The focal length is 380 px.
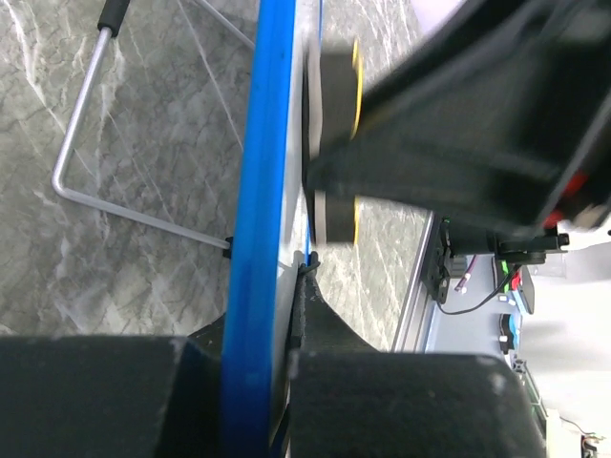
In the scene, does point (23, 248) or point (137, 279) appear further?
point (137, 279)

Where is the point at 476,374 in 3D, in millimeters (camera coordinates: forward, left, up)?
(31, -15, -12)

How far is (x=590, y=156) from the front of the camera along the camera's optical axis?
0.378ft

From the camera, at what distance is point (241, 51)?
27.2 centimetres

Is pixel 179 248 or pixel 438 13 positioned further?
pixel 438 13

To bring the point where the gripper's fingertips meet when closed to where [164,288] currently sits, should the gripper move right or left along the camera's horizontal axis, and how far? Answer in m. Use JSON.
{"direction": "left", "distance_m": 0.073}

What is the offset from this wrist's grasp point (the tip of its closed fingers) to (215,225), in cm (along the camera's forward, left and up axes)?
(9.2, 5.1, 2.1)

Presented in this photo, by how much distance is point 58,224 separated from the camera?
17.4 cm

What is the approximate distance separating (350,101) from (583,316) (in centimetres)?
114.9

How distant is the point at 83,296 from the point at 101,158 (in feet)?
0.229

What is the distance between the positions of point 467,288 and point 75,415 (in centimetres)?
65.2

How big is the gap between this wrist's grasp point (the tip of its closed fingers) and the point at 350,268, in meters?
0.215

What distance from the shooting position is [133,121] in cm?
20.5

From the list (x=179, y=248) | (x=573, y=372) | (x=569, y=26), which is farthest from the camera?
(x=573, y=372)

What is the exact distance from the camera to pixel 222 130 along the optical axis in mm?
253

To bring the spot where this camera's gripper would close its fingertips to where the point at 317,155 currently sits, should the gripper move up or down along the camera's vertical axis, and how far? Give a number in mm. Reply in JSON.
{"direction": "up", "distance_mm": 43}

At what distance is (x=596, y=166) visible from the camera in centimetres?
11.7

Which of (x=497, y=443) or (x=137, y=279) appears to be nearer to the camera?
(x=497, y=443)

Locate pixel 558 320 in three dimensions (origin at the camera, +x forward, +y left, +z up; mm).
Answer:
(990, -683, -238)

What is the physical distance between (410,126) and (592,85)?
4.8 cm

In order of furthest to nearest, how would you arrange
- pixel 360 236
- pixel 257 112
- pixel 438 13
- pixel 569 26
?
1. pixel 438 13
2. pixel 360 236
3. pixel 569 26
4. pixel 257 112

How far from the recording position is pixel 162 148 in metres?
0.218

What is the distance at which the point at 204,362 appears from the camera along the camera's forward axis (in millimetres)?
41

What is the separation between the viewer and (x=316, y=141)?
0.120m

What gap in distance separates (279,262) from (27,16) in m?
0.196

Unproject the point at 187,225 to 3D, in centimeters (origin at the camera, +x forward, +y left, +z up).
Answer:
(22.6, 7.1, 0.4)

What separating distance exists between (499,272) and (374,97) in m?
0.699
